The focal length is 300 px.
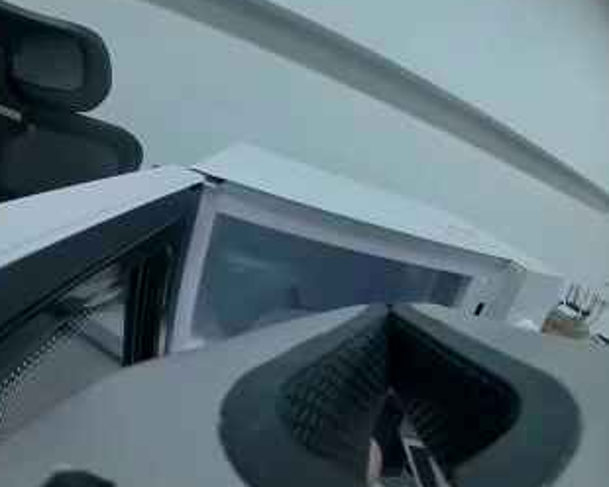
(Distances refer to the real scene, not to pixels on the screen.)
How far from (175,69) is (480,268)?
133.3cm

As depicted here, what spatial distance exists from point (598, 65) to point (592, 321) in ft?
8.264

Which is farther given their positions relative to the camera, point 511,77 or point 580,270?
point 580,270

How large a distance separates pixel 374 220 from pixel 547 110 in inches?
68.69

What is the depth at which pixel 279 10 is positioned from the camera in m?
0.963

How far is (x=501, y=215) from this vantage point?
61.96 inches

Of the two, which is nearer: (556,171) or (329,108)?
(329,108)

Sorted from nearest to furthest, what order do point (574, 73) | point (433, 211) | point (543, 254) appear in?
point (433, 211) < point (574, 73) < point (543, 254)

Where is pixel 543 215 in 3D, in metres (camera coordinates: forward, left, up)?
(1.620, -1.611, 0.112)

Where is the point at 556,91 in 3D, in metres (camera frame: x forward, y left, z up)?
(1.165, -1.462, 0.836)

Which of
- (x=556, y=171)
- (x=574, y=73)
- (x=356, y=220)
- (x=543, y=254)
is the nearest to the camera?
(x=356, y=220)

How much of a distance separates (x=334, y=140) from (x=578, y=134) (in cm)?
162.6

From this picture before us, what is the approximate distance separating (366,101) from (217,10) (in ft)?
2.575

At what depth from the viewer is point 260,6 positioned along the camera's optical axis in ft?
3.300

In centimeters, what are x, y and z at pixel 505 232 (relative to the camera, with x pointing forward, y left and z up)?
(162.6, -126.1, 1.1)

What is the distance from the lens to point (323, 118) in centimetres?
125.8

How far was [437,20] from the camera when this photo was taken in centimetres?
98.0

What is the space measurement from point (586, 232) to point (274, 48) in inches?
104.92

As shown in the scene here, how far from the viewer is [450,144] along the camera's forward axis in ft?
4.486

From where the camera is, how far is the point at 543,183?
153.3 centimetres

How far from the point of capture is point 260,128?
1.248m

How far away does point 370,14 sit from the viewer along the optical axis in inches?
37.78
